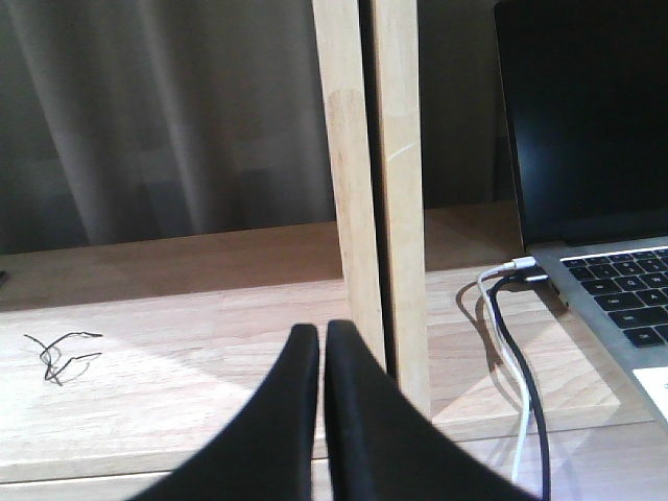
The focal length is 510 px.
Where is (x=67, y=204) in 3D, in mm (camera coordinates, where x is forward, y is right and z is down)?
(656, -319, -32)

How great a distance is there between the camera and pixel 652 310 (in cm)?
35.8

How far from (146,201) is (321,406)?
460 millimetres

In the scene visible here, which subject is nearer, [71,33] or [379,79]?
[379,79]

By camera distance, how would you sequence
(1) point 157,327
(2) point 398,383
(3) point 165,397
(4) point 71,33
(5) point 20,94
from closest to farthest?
1. (2) point 398,383
2. (3) point 165,397
3. (1) point 157,327
4. (4) point 71,33
5. (5) point 20,94

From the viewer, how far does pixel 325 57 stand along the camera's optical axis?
219mm

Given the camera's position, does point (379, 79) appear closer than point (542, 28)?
Yes

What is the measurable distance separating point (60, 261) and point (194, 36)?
0.288 metres

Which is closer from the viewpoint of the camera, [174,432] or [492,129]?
[174,432]

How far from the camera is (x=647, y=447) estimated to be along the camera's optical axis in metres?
0.321

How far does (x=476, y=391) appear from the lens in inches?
12.94

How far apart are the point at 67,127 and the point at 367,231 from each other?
0.483 metres

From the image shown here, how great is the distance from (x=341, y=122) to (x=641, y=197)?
34.6cm

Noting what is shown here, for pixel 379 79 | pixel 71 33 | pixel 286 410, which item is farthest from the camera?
pixel 71 33

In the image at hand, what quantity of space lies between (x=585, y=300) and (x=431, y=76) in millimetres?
307

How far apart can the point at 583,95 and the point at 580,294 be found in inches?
7.06

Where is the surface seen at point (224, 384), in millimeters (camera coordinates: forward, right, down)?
(359, -66, 107)

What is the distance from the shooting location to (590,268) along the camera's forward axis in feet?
1.346

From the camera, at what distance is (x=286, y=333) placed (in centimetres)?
40.3

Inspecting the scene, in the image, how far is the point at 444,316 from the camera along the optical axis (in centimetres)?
40.0

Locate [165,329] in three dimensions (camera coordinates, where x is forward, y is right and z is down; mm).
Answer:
(427, -128, 82)

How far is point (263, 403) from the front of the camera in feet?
0.273

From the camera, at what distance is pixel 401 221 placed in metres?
0.253
